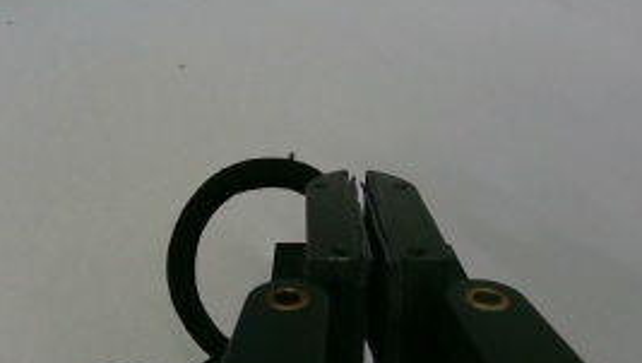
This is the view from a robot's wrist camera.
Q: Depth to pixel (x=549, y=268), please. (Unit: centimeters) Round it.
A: 17 centimeters.
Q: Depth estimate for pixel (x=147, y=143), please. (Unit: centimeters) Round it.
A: 21 centimeters.
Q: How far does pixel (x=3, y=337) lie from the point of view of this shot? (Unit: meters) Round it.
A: 0.17 meters.
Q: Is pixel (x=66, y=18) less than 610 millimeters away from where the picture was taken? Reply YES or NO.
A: YES.
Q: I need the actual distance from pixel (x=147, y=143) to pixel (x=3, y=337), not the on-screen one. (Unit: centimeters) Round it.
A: 9 centimeters.
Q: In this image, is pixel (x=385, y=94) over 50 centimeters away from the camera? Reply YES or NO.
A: NO.
